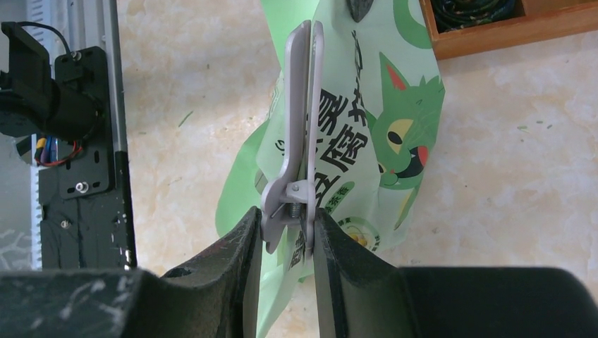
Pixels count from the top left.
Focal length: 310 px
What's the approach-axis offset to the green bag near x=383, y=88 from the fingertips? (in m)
0.098 metres along the approach axis.
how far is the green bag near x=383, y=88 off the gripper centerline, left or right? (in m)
0.062 metres right to line up with the green bag near x=383, y=88.
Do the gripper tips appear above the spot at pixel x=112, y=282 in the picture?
Yes.
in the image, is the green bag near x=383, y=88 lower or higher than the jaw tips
The green bag near x=383, y=88 is higher in the image.
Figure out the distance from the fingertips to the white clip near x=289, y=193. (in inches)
The white clip near x=289, y=193 is 0.8 inches away.
